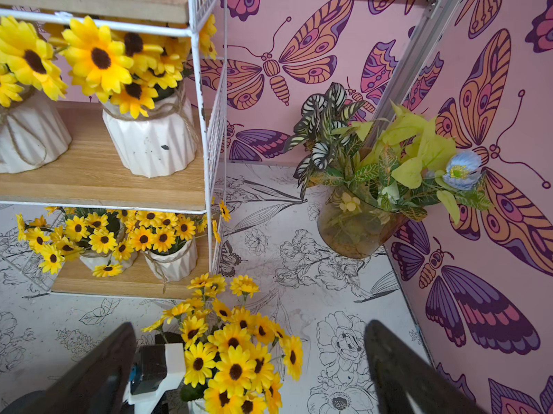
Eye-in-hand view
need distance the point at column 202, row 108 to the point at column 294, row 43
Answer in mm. around 440 mm
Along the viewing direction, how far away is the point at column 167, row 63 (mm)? around 171 mm
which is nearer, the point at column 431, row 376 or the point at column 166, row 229 the point at column 431, row 376
